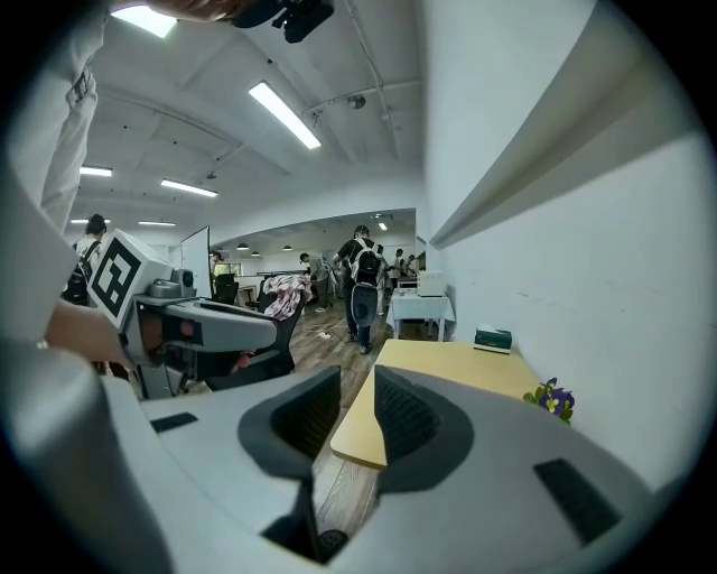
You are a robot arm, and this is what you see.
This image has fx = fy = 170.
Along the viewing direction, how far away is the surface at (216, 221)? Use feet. approximately 14.0 ft
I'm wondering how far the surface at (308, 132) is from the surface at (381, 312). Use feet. approximately 11.6 ft
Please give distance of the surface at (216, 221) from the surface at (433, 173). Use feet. approximately 19.6 ft
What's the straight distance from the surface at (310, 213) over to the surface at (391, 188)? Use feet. approximately 5.7 ft
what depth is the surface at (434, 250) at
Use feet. approximately 9.0 ft
